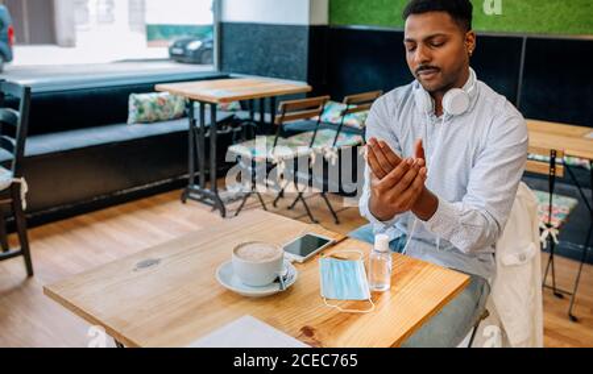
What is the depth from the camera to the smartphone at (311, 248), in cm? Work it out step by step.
Edges: (287, 258), (325, 236)
True size across the line of sight ~ 10.8 cm
Size in pixels = sqrt((325 - 287)**2 + (258 - 236)**2) = 44 px
Focal length ~ 580 px
Depth = focal length * true size / size in pixels = 580 * 10.8 / 44 = 142.4 cm
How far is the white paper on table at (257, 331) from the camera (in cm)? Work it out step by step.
Edges: (189, 346), (309, 346)
True size across the line of sight ~ 21.7 cm
Size in pixels = 309 - 189 = 120 px
Depth = focal length * true size / size in pixels = 580 * 21.7 / 120 = 104.9 cm
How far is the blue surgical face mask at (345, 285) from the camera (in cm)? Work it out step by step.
Edges: (345, 250), (345, 312)
True size across the line of sight ~ 13.7 cm
Size in pixels = 312 - 250 = 62 px
Depth = focal length * true size / size in pixels = 580 * 13.7 / 62 = 128.2 cm
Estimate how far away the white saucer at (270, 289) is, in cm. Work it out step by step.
Edges: (215, 278), (297, 277)
True size across the line of sight ~ 17.2 cm
Size in pixels = sqrt((297 - 215)**2 + (278 - 277)**2) = 82 px
Depth = focal length * true size / size in pixels = 580 * 17.2 / 82 = 121.7 cm
